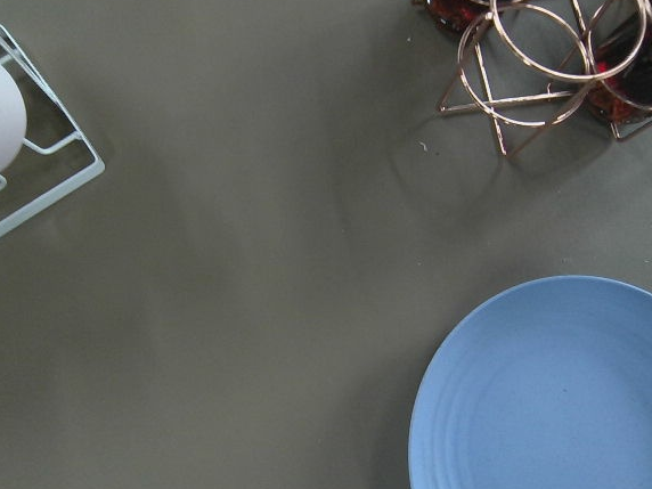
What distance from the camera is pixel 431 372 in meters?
0.334

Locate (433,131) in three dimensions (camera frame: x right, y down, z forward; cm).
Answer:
(7.9, -8.3, 39.2)

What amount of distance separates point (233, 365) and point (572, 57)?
341 millimetres

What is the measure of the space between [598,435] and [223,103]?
34.6 centimetres

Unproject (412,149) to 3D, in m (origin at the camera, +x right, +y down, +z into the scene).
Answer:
(0.062, -0.069, 0.387)

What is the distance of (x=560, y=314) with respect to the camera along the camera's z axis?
35.8 cm

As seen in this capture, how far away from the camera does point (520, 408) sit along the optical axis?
352 mm

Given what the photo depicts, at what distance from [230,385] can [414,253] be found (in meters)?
0.153

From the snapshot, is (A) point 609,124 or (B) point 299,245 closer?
(B) point 299,245

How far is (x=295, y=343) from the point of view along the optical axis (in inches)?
13.89

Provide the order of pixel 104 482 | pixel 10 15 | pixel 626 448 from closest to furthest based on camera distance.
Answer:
1. pixel 104 482
2. pixel 626 448
3. pixel 10 15

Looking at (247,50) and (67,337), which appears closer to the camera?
(67,337)

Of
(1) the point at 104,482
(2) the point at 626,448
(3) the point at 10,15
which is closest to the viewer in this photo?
(1) the point at 104,482

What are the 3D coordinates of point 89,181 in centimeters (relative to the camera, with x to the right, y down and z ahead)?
(-16.3, -4.3, 36.7)

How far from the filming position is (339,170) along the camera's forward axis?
380mm

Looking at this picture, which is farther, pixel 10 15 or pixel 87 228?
pixel 10 15

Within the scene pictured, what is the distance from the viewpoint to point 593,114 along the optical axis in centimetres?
40.4

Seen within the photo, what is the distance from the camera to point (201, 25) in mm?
398

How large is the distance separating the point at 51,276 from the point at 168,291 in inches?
3.05

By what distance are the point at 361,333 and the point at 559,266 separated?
5.90 inches

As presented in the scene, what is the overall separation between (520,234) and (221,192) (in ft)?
0.702

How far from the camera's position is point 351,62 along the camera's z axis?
399mm

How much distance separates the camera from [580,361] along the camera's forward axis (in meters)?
0.360
